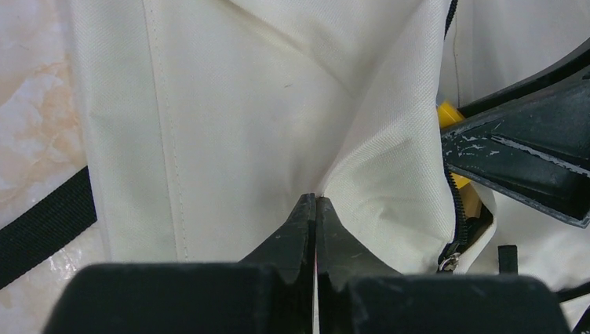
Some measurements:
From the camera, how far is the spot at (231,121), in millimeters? around 174 mm
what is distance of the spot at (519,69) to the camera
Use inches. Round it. around 8 in
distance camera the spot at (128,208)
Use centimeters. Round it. around 17 cm
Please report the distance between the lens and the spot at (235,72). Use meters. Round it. around 0.17 m
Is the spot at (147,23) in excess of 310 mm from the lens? no
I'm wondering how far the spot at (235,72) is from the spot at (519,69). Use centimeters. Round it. around 18 cm
